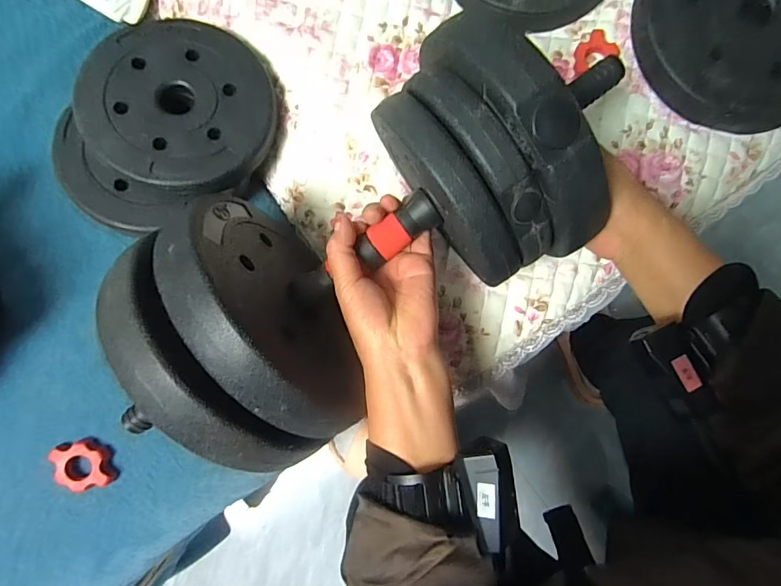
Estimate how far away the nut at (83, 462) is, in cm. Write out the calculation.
Edges: (52, 472), (114, 456)
True size ≈ 5.9 cm
Size in the image = √((114 − 52)² + (472 − 456)²) = 64 px
Focal length ≈ 450 px
Depth = focal length × true size ÷ size in the image = 450 × 5.9 ÷ 64 = 41.5 cm
